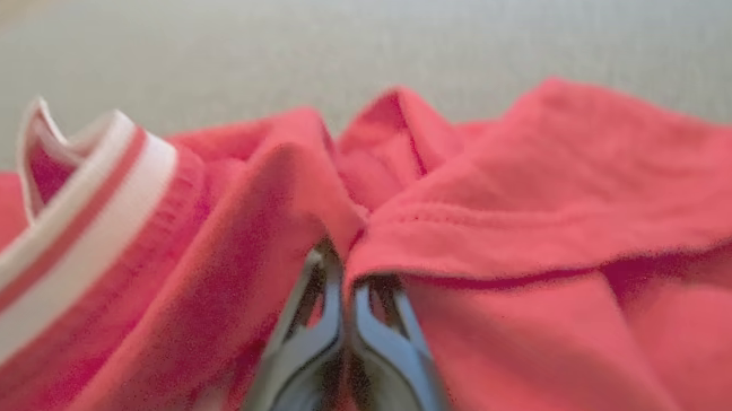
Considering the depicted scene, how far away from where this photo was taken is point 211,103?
0.821 feet

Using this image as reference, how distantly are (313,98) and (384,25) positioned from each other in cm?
6.2

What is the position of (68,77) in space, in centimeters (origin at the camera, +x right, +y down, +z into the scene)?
(-17.0, -7.3, 30.7)

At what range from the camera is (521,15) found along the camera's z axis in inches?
10.01

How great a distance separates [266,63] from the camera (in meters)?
0.27

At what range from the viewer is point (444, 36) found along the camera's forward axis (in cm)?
25.2

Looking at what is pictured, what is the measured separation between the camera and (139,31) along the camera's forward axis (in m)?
0.33

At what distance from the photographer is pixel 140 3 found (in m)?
0.37

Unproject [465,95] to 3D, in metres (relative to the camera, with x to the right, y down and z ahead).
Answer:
(0.039, -0.043, 0.217)

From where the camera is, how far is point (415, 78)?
232 millimetres

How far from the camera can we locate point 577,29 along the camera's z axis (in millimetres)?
236

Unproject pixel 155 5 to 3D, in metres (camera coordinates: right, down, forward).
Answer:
(-0.140, -0.134, 0.360)

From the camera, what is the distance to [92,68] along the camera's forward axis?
0.31 m
